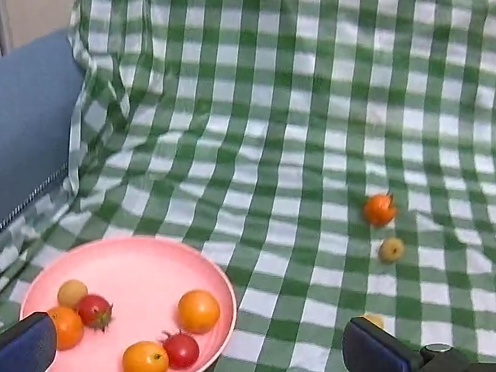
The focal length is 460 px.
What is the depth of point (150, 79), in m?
0.693
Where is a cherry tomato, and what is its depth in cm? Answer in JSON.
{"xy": [94, 308], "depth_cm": 38.9}
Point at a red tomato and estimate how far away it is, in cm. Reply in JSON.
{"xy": [182, 347], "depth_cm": 35.3}
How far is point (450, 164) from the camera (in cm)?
60.7
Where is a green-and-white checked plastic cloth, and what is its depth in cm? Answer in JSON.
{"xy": [294, 49], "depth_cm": 64.9}
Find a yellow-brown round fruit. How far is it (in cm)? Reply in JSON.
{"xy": [393, 247], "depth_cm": 46.4}
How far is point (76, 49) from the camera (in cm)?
61.4
